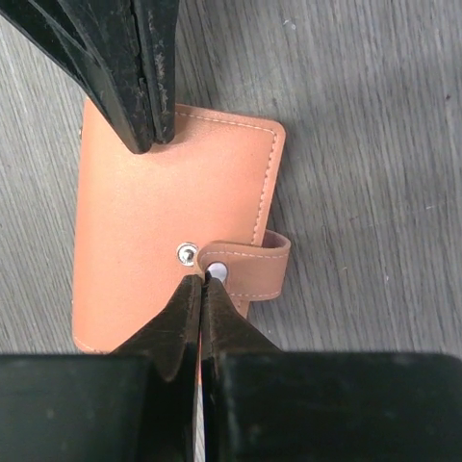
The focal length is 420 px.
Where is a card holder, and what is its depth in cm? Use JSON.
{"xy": [174, 202], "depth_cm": 15.0}
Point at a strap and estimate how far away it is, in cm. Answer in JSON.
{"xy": [256, 264], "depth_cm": 14.8}
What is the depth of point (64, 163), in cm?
17.9
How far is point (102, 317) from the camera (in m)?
0.17
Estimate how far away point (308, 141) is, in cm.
15.6
